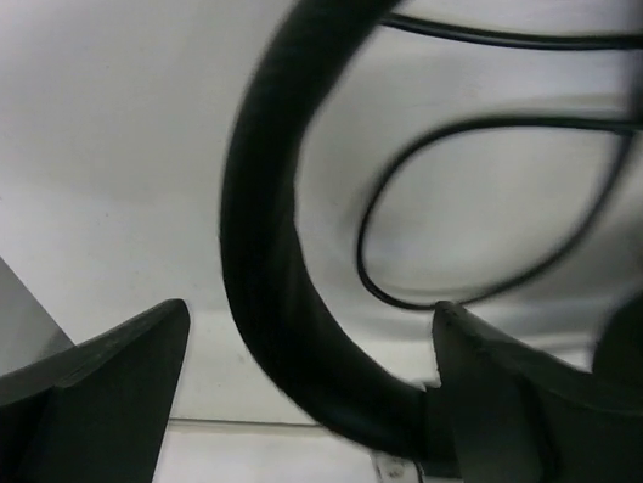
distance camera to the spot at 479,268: 17 centimetres
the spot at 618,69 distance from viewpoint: 12 centimetres
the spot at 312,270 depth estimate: 19 centimetres
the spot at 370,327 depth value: 20 centimetres
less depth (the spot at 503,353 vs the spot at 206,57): the spot at 503,353
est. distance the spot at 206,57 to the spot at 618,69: 11 centimetres
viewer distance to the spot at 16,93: 16 centimetres
